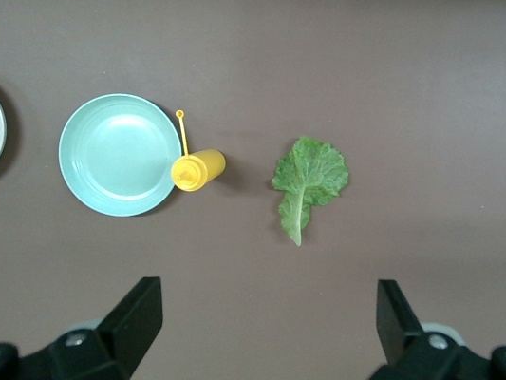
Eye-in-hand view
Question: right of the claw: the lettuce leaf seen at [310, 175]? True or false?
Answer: true

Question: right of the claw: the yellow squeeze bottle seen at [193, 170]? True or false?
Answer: false

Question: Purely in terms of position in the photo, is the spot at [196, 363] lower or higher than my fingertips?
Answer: lower

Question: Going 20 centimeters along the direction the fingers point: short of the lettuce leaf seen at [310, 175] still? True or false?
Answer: true

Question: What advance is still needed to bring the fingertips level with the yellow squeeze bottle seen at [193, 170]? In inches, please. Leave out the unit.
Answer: 12.0

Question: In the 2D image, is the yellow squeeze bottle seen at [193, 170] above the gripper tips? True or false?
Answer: true

